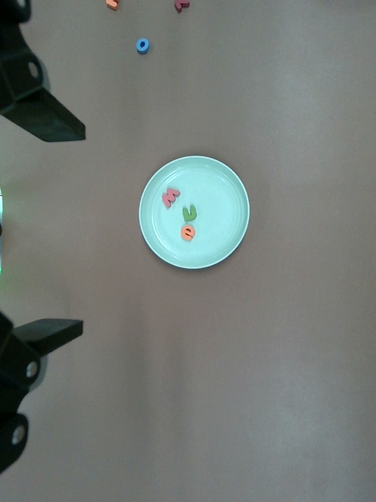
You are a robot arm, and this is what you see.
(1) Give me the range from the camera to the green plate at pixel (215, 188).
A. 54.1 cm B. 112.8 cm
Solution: A.
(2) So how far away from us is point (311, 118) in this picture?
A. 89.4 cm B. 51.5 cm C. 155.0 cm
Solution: B.
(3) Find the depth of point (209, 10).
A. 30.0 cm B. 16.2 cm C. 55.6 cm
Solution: C.
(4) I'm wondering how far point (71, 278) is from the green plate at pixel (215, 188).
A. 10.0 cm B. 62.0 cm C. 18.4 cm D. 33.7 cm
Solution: D.
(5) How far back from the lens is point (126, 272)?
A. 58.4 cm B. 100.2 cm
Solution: A.
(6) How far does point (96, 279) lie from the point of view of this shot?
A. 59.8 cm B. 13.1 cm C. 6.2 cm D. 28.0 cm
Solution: A.
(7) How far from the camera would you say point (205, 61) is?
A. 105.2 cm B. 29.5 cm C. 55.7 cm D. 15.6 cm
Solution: C.
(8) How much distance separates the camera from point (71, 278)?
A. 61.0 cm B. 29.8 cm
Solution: A.
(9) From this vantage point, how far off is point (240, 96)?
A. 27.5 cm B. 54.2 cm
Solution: B.
